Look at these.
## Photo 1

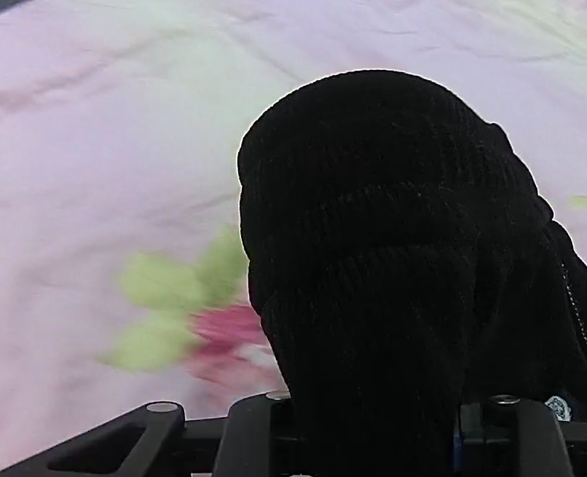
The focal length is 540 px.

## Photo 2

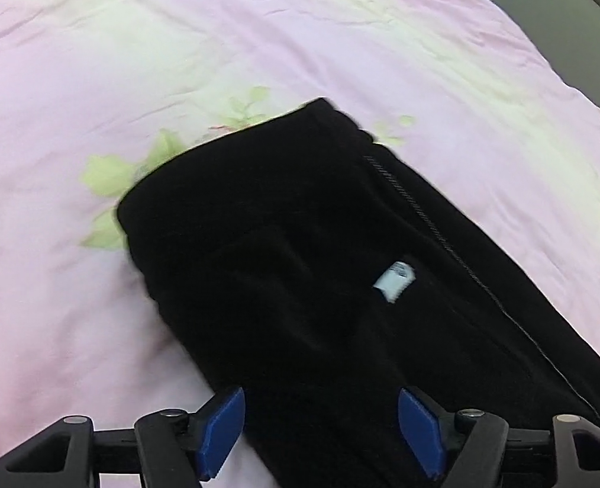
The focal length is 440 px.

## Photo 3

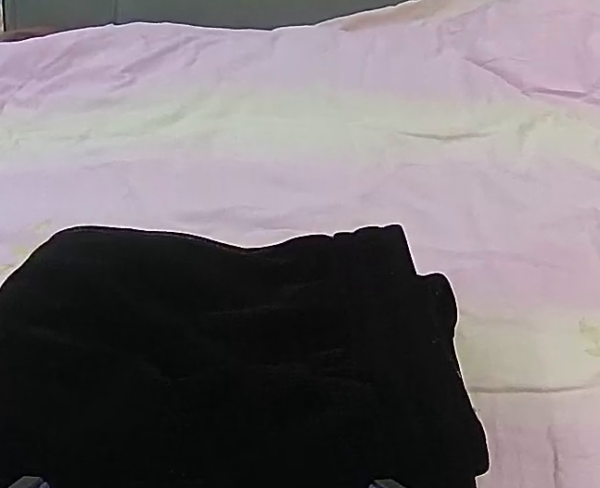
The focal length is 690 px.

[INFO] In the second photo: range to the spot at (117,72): 298mm
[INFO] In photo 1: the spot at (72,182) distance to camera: 313mm
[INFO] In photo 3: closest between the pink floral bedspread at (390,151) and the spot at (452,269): The spot at (452,269)
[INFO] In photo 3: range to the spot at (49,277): 416mm
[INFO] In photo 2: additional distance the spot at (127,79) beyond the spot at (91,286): 90mm
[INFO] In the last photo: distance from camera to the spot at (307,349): 381mm
